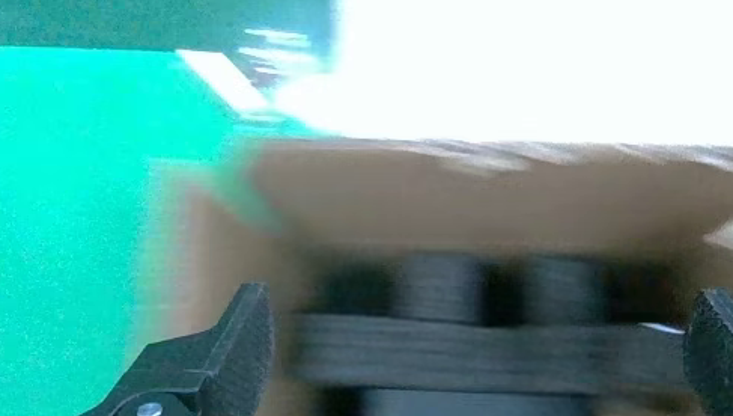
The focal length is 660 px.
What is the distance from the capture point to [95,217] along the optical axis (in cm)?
50.7

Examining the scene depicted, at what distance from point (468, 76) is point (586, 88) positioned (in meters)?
0.09

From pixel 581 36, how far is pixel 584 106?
0.06m

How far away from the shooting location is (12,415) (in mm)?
480

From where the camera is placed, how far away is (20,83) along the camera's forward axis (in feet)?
1.77

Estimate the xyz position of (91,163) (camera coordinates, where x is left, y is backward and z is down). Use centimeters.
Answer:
(20.2, -51.7, -3.1)

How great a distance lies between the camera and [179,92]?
52.2cm

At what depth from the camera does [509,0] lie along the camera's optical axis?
1.668 ft

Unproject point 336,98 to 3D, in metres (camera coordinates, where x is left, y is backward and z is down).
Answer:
(0.021, -0.509, -0.081)

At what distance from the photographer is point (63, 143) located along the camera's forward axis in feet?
1.71

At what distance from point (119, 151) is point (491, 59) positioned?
0.938 feet

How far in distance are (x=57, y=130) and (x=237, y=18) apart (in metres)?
0.16

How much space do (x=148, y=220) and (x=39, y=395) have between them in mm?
144

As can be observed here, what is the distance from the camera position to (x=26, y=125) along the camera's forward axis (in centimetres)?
52.9

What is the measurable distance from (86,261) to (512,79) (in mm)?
341

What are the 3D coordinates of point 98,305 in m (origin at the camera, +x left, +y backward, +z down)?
(0.191, -0.491, 0.071)

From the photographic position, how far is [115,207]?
507 millimetres

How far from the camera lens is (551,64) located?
1.619 feet
